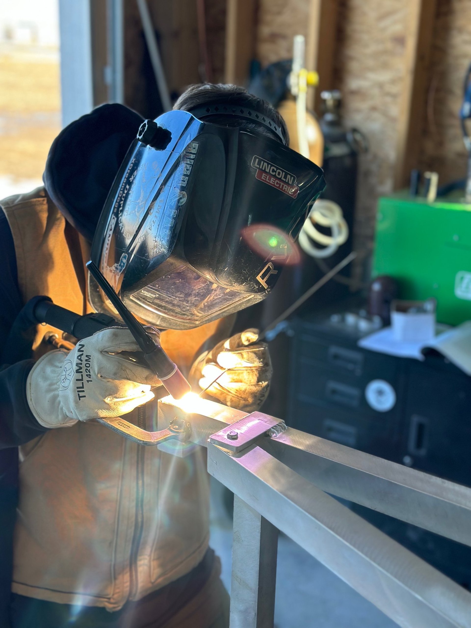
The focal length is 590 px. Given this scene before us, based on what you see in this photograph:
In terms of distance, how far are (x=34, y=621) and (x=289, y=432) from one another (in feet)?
2.04

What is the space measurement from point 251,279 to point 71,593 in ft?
2.07

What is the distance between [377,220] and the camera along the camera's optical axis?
2617 millimetres

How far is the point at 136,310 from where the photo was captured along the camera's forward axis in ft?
3.09

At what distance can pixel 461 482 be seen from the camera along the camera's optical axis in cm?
215

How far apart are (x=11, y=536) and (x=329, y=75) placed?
2.69 m

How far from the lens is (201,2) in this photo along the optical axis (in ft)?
10.4

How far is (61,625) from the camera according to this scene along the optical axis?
3.33 feet

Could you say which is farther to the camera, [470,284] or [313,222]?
[313,222]

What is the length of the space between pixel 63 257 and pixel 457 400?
5.31 ft

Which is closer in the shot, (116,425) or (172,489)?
(116,425)

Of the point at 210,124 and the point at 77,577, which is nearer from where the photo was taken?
the point at 210,124

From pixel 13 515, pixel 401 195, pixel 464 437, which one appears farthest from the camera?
pixel 401 195

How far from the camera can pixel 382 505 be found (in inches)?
25.9

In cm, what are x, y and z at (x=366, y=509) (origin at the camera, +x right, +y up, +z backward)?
(54, -80, -244)

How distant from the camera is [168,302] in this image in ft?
3.08

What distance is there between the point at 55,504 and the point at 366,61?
2.64 metres

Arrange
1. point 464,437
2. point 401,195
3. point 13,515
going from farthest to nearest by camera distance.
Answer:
1. point 401,195
2. point 464,437
3. point 13,515

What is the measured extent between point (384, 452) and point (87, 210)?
1.79 meters

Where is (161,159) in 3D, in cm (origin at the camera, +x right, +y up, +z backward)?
(-11, 22, -86)

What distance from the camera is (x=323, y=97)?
110 inches

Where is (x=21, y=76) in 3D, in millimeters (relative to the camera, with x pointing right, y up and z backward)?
(-1470, 1630, -4070)

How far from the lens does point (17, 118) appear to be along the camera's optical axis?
4.31 m
